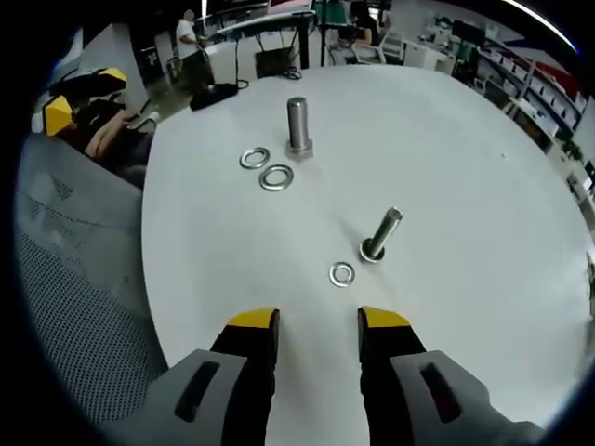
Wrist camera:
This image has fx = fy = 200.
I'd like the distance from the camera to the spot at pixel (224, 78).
about 1.443m
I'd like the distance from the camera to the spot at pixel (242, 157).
about 0.215m
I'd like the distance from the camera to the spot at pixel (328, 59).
about 1.549m
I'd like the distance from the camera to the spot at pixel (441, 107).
about 0.322m
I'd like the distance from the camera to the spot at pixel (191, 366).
about 0.047m
